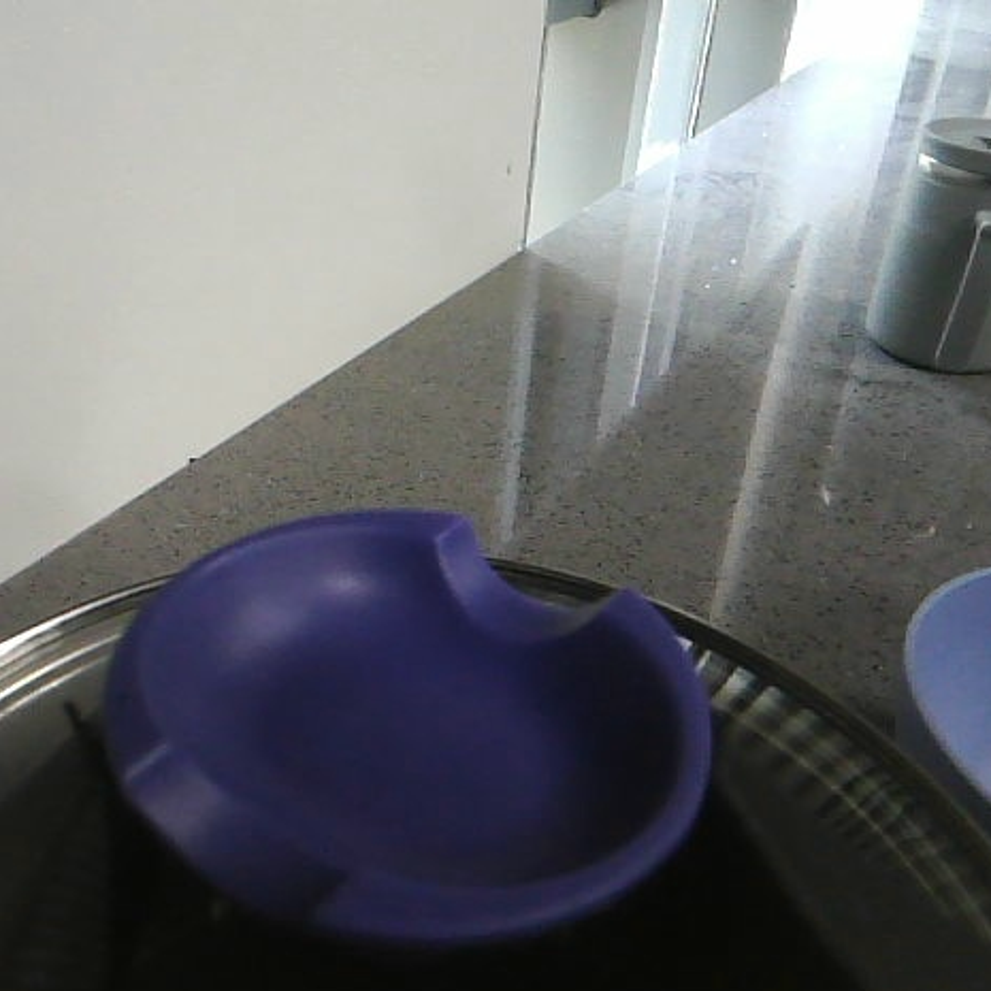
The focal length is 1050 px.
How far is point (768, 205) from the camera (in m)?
0.828
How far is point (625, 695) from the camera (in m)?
0.112
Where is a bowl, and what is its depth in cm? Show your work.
Location: (393, 746)
Endpoints: (105, 728), (708, 728)
Span in pixels = 708 - 105 = 603 px
Physical span: about 5.8 cm
Distance from the camera = focal length * physical span / span in pixels = 1050 * 5.8 / 603 = 10.1 cm
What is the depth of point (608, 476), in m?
0.497
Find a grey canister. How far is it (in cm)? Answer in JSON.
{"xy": [975, 235], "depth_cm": 55.0}
